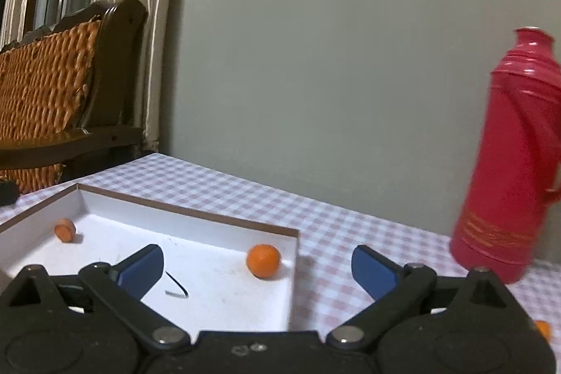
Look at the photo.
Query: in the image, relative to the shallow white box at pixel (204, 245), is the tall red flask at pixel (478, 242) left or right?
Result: right
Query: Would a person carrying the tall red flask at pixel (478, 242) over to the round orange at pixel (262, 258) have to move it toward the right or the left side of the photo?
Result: left
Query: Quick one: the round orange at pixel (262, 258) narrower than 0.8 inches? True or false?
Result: False.
